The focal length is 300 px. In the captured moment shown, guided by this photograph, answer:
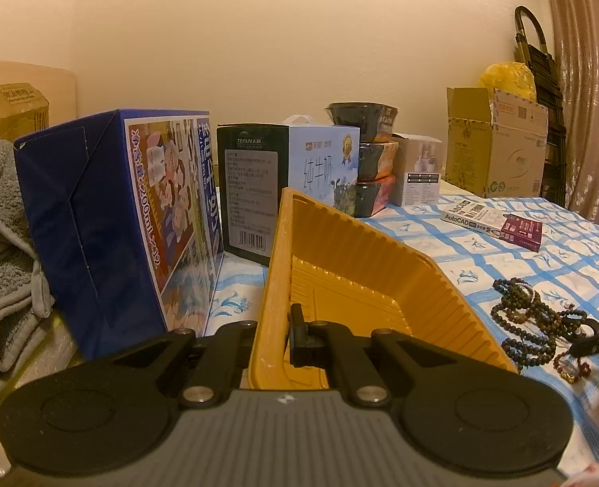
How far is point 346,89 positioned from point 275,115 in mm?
339

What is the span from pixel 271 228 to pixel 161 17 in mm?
1165

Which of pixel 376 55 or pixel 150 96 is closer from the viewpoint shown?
pixel 150 96

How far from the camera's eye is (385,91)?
47.07 inches

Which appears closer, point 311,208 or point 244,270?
point 311,208

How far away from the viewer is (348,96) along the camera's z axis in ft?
3.878

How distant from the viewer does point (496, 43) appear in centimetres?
112.7

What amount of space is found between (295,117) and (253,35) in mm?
857

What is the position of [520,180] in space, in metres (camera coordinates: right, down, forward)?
(0.888, -0.242, 0.916)

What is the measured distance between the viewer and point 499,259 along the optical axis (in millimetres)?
459

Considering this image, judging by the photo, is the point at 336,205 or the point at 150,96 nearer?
the point at 336,205

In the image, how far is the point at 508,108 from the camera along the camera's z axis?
787 mm

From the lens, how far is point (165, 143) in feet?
0.642

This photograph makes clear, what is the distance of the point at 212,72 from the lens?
103.4 cm

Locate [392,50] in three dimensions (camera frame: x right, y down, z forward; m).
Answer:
(0.443, -0.889, 1.109)

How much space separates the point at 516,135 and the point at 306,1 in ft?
3.336

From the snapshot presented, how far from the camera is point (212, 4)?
891 millimetres

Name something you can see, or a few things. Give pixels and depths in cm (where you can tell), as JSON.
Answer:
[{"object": "grey towel", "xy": [0, 243]}, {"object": "yellow ribbed plastic tray", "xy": [373, 271], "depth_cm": 34.9}]
